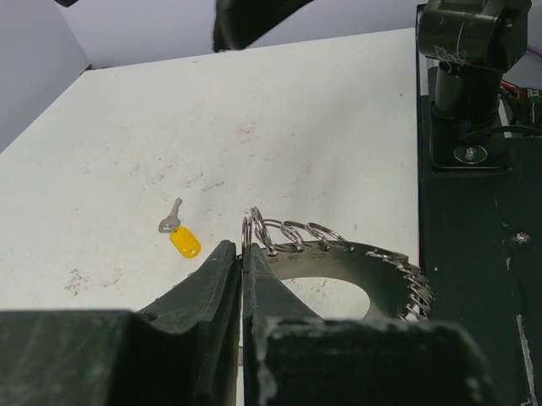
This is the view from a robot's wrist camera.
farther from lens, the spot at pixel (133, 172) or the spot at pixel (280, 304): The spot at pixel (133, 172)
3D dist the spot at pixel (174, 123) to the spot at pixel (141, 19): 35.4cm
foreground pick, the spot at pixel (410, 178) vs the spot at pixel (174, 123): The spot at pixel (410, 178)
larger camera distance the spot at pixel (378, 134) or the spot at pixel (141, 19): The spot at pixel (141, 19)
